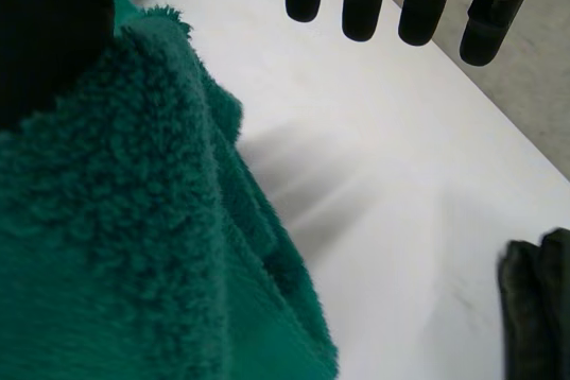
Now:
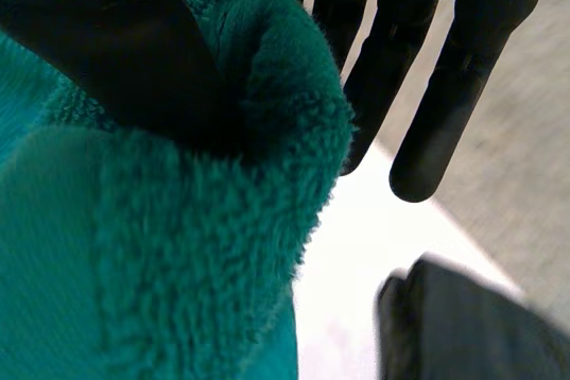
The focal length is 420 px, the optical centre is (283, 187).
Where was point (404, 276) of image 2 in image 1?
[535, 245]
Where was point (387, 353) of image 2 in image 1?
[513, 320]
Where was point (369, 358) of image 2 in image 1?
[495, 323]
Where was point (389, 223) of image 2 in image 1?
[504, 186]
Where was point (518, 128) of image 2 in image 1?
out of view
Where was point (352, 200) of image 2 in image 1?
[468, 162]
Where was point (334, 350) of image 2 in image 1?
[463, 315]
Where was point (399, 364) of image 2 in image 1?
[527, 332]
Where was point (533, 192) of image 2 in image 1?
out of view
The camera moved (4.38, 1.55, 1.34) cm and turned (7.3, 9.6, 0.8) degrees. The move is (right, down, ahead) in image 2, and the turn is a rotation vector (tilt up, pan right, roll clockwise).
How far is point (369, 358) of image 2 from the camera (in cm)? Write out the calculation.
Match in image 1: (495, 323)
Lens distortion: small
Without the rotation = (495, 323) rotated by (-7.3, -9.6, -0.8) degrees = (423, 371)
Parallax in x = 423 - 369 = 54 px
Pixels from centre = 423 - 283 = 140 px
Depth = (focal length * move right - pixels from centre * move ahead) / parallax = (420 * 4.38 - 140 * 1.34) / 54 = (1839.6 - 187.6) / 54 = 1652 / 54 = 30.6 cm
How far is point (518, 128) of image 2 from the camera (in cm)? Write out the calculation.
Match in image 1: out of view, so can't triangulate
Depth ~ 55.4 cm
